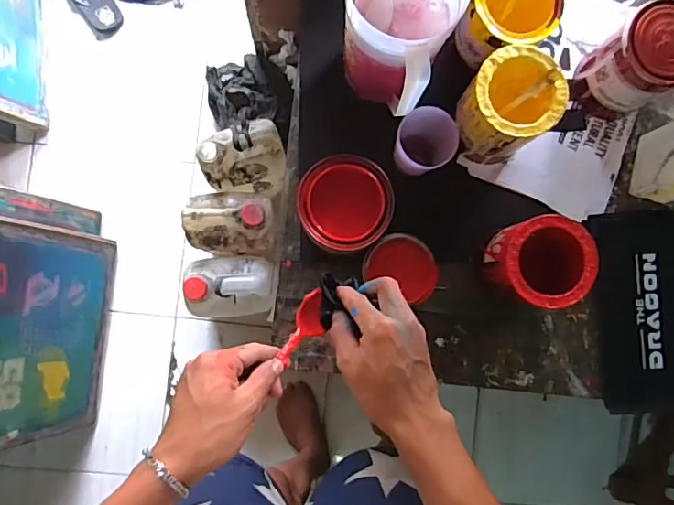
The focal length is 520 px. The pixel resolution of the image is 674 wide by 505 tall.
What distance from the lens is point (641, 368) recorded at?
755 mm

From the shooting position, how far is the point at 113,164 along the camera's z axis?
1.414 m

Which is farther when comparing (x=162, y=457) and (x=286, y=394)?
(x=286, y=394)

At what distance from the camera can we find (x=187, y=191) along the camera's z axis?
4.635ft

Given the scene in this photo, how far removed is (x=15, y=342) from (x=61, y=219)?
0.291 meters

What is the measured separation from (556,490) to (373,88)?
121.8 cm

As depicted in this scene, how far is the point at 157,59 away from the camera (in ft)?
4.685

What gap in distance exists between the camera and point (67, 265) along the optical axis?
1.199m

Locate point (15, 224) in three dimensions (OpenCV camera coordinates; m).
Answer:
(-0.644, -0.055, 1.073)

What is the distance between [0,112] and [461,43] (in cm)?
110.1

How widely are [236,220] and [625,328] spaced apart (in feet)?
2.402

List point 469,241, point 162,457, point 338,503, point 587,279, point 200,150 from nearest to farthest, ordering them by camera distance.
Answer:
point 162,457 → point 587,279 → point 338,503 → point 469,241 → point 200,150

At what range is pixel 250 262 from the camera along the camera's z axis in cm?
112.0

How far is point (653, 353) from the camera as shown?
0.751 meters

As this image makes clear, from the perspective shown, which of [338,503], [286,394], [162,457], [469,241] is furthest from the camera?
[286,394]

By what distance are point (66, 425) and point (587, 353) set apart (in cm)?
117.5

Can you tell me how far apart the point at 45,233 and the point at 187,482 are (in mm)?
952

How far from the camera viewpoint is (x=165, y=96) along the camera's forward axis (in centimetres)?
143.5

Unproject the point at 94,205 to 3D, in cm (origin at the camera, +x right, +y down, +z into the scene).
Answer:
(-62.9, -12.1, 138.6)

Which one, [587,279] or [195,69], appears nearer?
[587,279]

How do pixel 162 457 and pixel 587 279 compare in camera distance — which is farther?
pixel 587 279

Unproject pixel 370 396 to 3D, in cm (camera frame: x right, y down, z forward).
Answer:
(2.7, 11.5, 41.1)

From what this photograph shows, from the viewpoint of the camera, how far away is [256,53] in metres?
1.387
